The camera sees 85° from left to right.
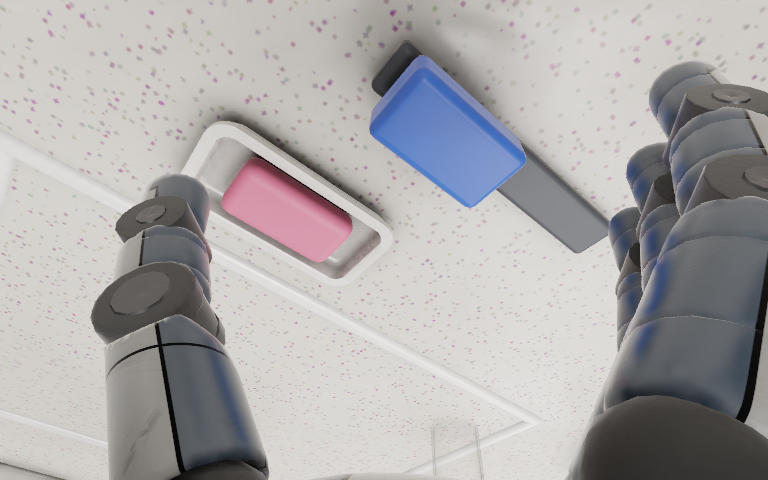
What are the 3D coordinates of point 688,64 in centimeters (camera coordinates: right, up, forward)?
(7.6, 4.4, 10.4)

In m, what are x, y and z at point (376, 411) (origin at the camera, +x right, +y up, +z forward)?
(-0.008, -0.187, 0.458)

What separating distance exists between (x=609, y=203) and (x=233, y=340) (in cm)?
32.5

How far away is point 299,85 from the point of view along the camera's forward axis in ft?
0.75

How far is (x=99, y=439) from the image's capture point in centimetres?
53.4

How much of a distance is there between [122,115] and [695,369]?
0.939 feet

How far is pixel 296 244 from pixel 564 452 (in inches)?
17.18

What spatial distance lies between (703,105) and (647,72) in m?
0.16

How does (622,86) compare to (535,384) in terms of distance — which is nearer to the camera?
(622,86)

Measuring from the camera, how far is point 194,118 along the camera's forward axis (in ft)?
0.80

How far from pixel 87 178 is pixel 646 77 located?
0.34 meters

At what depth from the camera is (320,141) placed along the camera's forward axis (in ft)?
0.82

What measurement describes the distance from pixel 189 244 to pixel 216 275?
0.769ft

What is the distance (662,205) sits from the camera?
10.3 cm

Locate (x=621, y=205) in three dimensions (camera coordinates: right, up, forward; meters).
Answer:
(0.153, 0.022, 0.270)

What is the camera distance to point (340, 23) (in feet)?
0.68

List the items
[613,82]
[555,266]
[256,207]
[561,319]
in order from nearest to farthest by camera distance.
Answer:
[613,82]
[256,207]
[555,266]
[561,319]

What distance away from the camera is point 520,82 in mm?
223

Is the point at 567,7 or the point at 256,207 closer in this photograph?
the point at 567,7

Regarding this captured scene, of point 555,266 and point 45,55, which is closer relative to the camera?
point 45,55

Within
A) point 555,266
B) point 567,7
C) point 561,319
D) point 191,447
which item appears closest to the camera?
point 191,447

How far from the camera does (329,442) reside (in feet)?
1.68

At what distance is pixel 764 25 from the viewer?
20.0 cm
